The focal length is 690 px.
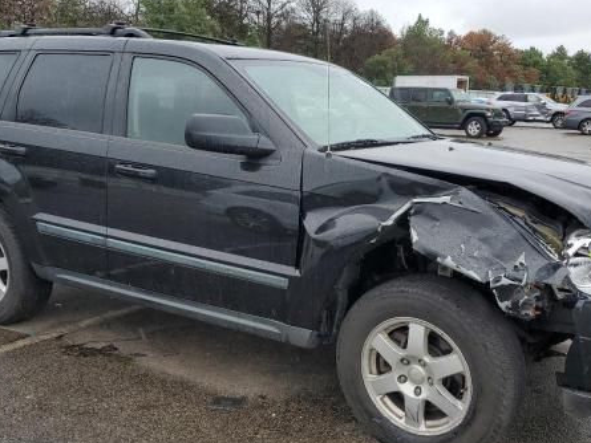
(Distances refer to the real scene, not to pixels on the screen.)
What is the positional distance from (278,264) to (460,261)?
37.2 inches

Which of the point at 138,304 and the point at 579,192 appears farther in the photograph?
the point at 138,304

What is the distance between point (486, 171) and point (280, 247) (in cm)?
102

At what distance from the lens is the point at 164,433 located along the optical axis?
3301 mm

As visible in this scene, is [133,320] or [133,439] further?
[133,320]

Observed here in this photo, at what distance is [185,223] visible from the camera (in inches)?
143

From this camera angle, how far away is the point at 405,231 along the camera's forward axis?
9.86 feet

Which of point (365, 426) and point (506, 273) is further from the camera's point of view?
point (365, 426)

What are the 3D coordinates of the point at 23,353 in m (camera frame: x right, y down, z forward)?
(-1.65, 0.80, 4.24)

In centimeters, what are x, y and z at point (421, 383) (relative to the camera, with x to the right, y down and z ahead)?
(55, 71, 303)

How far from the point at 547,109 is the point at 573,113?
8524mm

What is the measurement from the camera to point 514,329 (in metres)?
2.89

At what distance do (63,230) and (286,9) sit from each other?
5980 cm

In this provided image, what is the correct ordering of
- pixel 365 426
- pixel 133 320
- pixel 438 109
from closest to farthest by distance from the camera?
1. pixel 365 426
2. pixel 133 320
3. pixel 438 109

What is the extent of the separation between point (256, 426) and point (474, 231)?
1.45m

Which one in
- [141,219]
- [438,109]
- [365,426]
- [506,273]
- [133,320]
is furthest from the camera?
[438,109]

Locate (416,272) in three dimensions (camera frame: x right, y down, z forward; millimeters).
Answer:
(558, 236, 3187)

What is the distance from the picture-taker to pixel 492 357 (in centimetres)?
279

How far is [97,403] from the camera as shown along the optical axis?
3.60 meters

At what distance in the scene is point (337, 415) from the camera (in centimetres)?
352

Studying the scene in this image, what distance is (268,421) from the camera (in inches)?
135

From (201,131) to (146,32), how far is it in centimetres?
142

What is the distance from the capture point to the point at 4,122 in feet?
14.6
